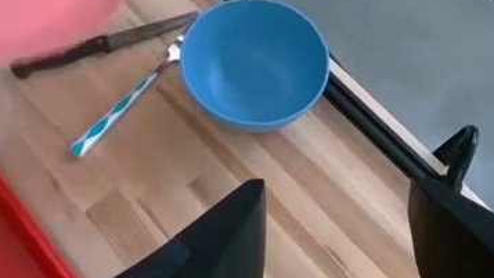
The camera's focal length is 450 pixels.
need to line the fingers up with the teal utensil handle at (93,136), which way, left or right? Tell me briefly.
Hmm, left.

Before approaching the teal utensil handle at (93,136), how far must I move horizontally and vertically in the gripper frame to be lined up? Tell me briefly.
Go 0.218 meters left and 0.121 meters down.

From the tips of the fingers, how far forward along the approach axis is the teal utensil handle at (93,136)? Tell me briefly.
0.328 meters in the pointing direction.

